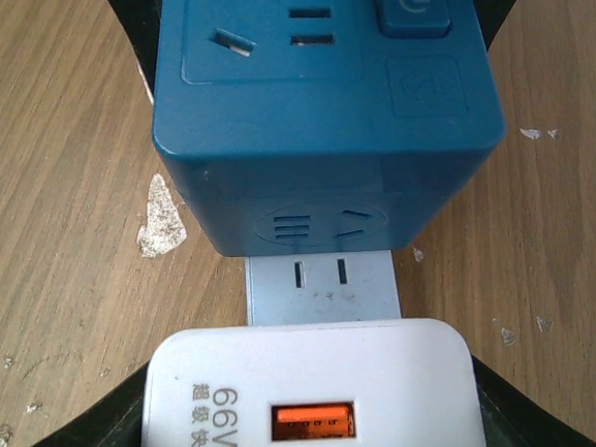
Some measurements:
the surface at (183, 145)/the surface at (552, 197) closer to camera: surface at (183, 145)
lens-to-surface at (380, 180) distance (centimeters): 7.3
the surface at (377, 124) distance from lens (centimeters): 6.5
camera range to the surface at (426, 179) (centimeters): 7.3
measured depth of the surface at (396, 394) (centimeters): 6.2
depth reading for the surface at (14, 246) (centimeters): 15.2
